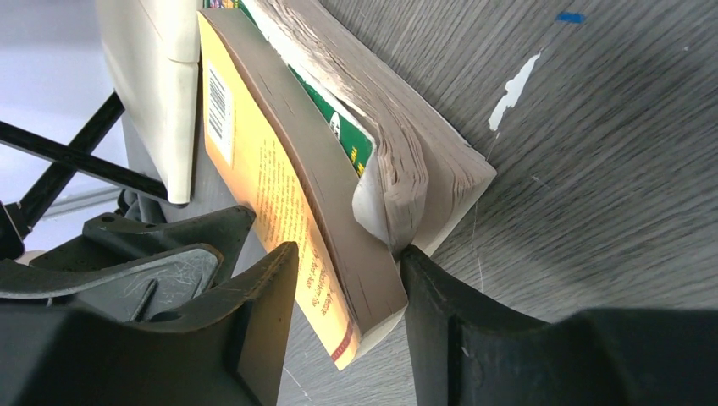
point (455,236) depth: 16.1 cm
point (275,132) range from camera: 14.7 cm
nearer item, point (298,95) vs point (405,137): point (405,137)
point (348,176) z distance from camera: 13.9 cm
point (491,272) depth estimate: 15.3 cm
